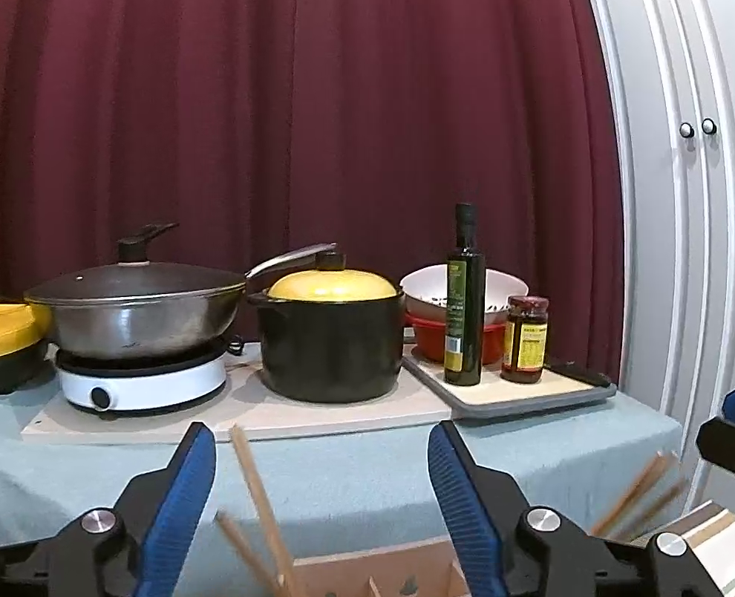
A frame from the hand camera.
**Which would the camera see as farther away: the point at (69, 310) or the point at (150, 528)? Answer in JSON.**
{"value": "point at (69, 310)"}

**Which is more close to camera, the point at (437, 543) or the point at (638, 106)? Answer in JSON.**
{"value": "point at (437, 543)"}

**The point at (355, 419) is how far from the point at (69, 310), in centimeters? Answer in JSON.**
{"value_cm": 38.3}

